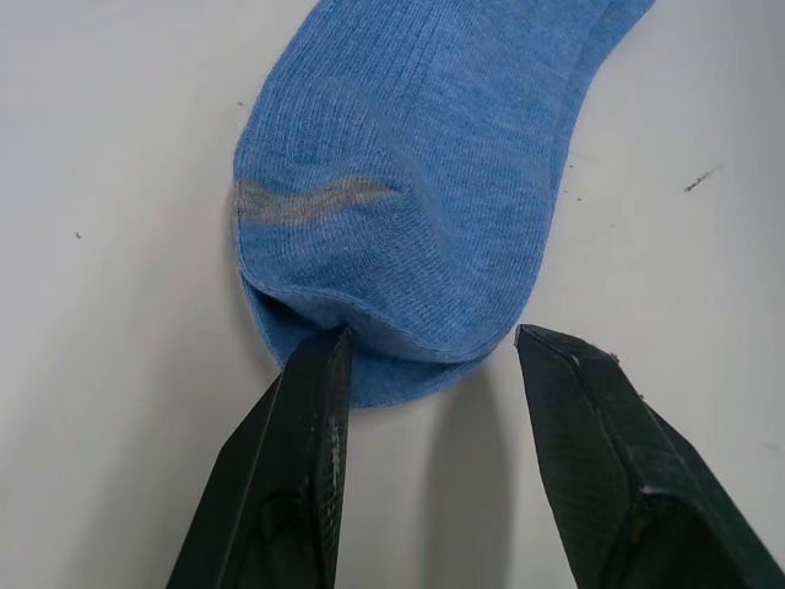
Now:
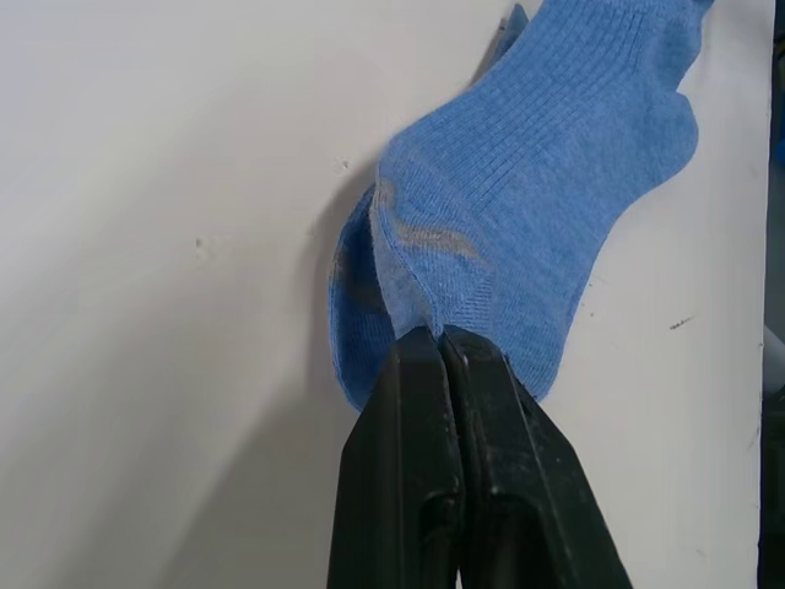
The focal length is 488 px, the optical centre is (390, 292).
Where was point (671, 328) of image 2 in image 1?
[686, 190]
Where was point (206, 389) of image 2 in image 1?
[118, 399]
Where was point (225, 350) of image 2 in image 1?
[132, 350]
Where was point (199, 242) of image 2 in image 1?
[83, 237]
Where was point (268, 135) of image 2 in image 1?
[143, 97]
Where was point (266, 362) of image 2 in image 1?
[183, 352]
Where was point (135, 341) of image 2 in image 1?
[27, 366]
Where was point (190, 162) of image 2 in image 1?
[58, 151]
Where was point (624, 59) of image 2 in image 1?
out of view
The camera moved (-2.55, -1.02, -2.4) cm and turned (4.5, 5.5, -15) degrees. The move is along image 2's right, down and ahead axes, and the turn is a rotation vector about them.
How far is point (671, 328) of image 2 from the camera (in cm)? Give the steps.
Match in image 1: (686, 190)
Lens distortion: small
Without the rotation = (686, 190) rotated by (-4.5, -5.5, 15) degrees = (634, 302)
Disparity in x = 634 − 671 = -37 px
Pixels from centre = 634 − 390 = 244 px
Depth = (focal length × move right − pixels from centre × move ahead) / disparity = (488 × (-2.55) − 244 × (-2.4)) / (-37) = (-1244.4 − (-585.6)) / (-37) = -658.8 / (-37) = 17.8 cm
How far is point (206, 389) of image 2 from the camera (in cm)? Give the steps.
Match in image 1: (118, 399)
Lens distortion: small
Without the rotation = (118, 399) rotated by (-4.5, -5.5, 15) degrees = (23, 361)
Disparity in x = 23 − 206 = -183 px
Pixels from centre = 23 − 390 = -367 px
Depth = (focal length × move right − pixels from centre × move ahead) / disparity = (488 × (-2.55) − (-367) × (-2.4)) / (-183) = (-1244.4 − 880.8) / (-183) = -2125.2 / (-183) = 11.6 cm
